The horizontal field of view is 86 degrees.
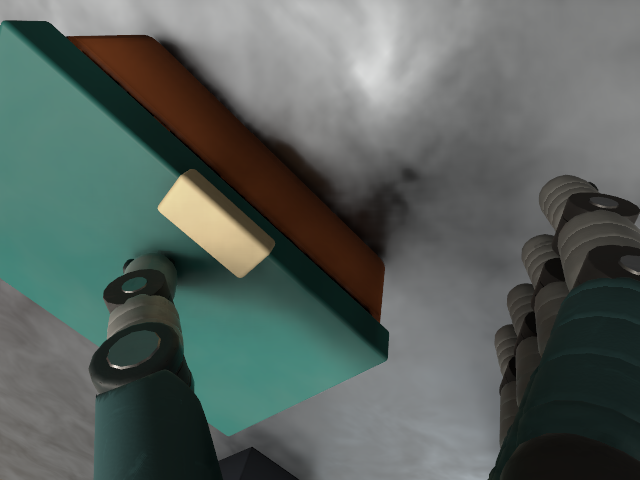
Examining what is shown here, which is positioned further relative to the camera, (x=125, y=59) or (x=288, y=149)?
(x=288, y=149)

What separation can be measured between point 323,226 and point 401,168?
50 millimetres

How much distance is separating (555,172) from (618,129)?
27 mm

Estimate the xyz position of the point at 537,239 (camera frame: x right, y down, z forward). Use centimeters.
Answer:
(8.0, 0.0, 12.6)

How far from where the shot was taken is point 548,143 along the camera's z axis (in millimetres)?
157

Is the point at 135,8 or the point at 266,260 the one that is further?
the point at 135,8

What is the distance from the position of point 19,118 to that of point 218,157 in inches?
2.76

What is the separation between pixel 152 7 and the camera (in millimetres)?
163

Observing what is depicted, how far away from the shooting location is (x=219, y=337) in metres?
0.166

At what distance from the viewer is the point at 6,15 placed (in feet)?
0.590

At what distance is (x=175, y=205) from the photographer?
11.9 cm

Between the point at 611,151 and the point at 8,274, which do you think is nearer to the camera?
the point at 611,151

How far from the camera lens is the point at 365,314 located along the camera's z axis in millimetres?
157

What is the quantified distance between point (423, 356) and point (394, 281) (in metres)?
0.068

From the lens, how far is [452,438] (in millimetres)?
282

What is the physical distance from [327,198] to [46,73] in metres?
0.128

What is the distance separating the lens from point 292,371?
16.7 cm

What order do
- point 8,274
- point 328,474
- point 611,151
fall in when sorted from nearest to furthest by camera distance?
1. point 611,151
2. point 8,274
3. point 328,474

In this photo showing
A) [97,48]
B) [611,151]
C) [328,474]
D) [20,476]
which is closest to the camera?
[97,48]

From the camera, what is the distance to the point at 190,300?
156 millimetres

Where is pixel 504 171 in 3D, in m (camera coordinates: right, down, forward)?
(0.089, -0.033, 0.167)

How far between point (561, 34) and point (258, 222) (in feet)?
0.465

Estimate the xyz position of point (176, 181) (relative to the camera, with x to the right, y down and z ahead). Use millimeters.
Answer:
(-48, -20, 115)
